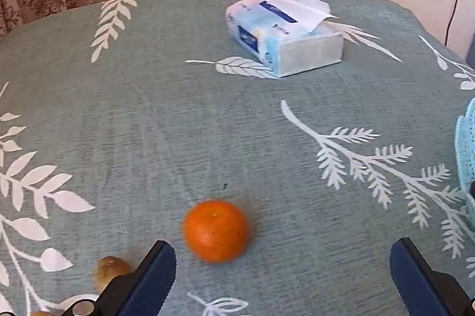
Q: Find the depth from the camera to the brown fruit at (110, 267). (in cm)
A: About 15.6 cm from the camera.
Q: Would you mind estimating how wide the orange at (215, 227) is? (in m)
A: About 0.039 m.
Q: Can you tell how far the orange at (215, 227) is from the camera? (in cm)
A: It's about 17.5 cm away.
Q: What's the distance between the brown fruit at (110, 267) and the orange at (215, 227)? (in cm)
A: The distance is about 6.9 cm.
